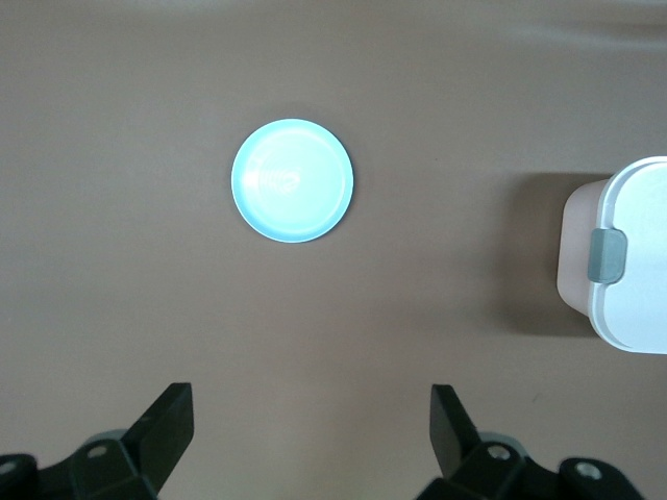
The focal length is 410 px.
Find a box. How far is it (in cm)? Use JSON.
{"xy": [636, 261], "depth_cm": 47.6}
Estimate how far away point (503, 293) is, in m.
0.642
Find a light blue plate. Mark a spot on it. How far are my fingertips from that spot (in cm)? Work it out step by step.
Where the fingertips would meet: at (311, 407), depth ~ 16.4 cm
Light blue plate: at (293, 180), depth ~ 62.3 cm
Forward = object depth - fingertip depth = 62.3 - 16.4 = 45.9 cm
Right of the fingertips ~ -5.6 cm
Down from the fingertips ~ -17.6 cm
Total distance = sqrt(forward**2 + right**2 + down**2) = sqrt(45.9**2 + (-5.6)**2 + (-17.6)**2) = 49.5 cm
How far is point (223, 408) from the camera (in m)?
0.679
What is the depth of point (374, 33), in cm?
60.2
